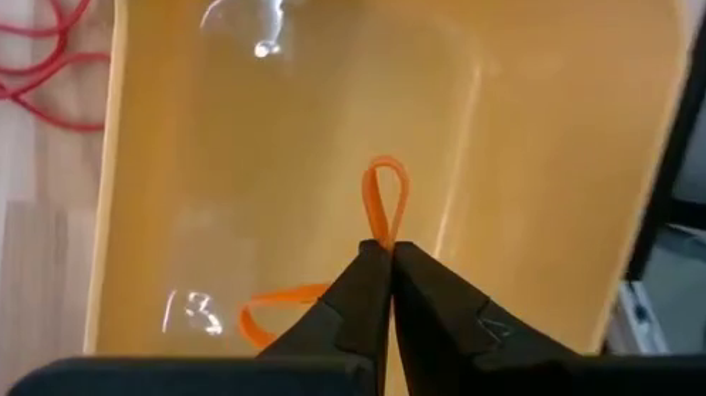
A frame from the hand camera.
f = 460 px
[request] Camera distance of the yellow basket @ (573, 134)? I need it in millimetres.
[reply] 143mm.
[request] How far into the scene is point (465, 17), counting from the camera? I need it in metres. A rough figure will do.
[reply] 0.18m.
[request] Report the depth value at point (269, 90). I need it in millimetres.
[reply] 164mm.
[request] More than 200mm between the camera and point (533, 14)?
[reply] No.
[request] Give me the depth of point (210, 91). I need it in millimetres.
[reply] 158mm.
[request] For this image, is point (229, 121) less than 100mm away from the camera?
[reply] No.
